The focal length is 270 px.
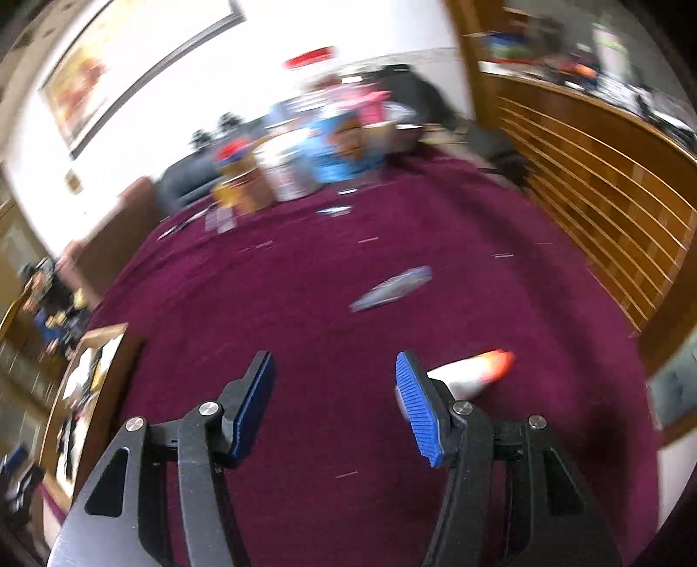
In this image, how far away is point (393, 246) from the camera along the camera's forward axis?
0.907 feet

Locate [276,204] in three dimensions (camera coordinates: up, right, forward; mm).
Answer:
(144, -102, 453)

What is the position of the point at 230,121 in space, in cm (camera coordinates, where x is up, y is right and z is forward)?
(98.2, -61.8, 129.2)

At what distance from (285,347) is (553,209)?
3.322 feet

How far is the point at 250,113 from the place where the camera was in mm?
1348

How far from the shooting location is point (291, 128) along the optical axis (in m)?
0.45

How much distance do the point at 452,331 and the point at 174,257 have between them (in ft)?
1.68

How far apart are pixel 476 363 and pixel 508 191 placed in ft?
0.71

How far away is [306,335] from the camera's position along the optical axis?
23.4 cm

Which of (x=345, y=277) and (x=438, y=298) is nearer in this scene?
(x=438, y=298)

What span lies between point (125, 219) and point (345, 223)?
1.66 metres

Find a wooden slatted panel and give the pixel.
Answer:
(610, 196)

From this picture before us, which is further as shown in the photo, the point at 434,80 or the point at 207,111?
the point at 207,111

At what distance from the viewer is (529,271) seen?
0.621 ft

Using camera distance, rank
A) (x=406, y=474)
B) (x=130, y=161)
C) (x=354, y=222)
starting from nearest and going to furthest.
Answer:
(x=406, y=474) < (x=354, y=222) < (x=130, y=161)

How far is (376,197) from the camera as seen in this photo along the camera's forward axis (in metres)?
0.35

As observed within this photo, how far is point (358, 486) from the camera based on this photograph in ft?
0.44

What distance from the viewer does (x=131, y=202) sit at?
1.32 m
